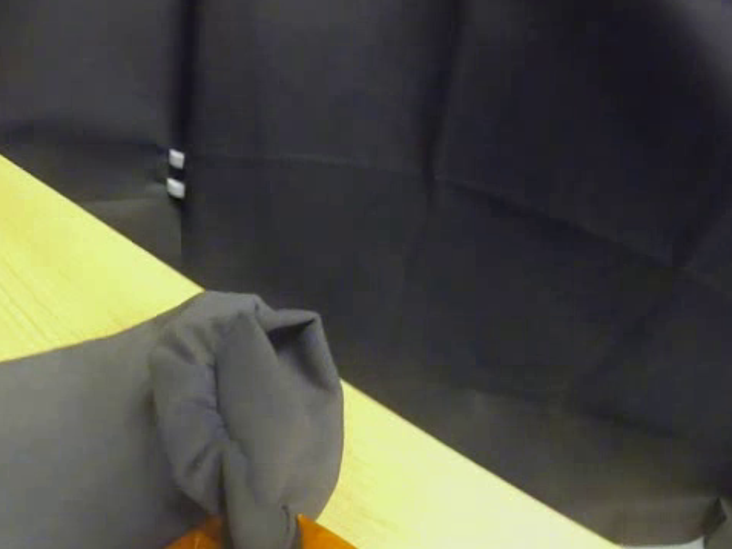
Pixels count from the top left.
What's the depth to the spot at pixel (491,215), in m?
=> 0.586m.
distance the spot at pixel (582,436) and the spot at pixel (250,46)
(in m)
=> 0.793m.
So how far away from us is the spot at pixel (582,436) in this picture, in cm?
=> 71.7cm.
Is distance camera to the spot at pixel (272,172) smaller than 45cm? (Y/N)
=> N.
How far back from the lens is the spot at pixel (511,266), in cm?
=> 61.7cm.
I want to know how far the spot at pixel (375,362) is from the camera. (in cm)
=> 76.0cm.
